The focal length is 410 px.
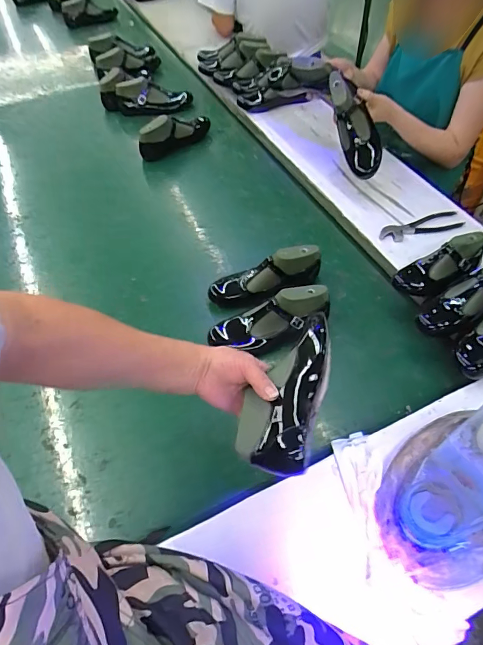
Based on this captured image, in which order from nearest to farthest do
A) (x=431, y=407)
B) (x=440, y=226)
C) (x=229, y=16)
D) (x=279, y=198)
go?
(x=431, y=407) < (x=440, y=226) < (x=279, y=198) < (x=229, y=16)

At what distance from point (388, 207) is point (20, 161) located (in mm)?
1075

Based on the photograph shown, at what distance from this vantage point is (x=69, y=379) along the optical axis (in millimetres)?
448

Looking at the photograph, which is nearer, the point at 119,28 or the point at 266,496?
the point at 266,496

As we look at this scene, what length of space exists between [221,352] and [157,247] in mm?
542

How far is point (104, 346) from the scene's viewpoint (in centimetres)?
44.7

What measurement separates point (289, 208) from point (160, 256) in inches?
13.95

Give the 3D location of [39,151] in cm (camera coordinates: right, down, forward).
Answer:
(-63.6, -53.9, 130.3)

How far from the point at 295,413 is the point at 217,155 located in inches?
38.23

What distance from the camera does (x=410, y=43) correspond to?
1.214 metres

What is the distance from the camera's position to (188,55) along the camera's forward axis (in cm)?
156.0

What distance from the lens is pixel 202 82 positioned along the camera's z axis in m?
1.456

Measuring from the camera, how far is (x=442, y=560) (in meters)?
0.535

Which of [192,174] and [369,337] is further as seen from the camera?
[192,174]

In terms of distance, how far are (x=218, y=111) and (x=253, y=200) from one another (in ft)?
1.525

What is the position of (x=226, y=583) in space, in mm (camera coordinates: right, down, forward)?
(-15, 272, 431)

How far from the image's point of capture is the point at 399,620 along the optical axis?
0.488 metres

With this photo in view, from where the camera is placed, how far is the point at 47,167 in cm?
124.1

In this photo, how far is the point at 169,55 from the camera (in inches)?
63.81

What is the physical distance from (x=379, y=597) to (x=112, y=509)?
396 millimetres

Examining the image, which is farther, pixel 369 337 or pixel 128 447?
pixel 369 337

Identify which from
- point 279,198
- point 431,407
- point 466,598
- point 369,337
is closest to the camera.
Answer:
point 466,598

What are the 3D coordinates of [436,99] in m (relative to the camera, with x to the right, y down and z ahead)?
(0.492, -0.562, 1.043)
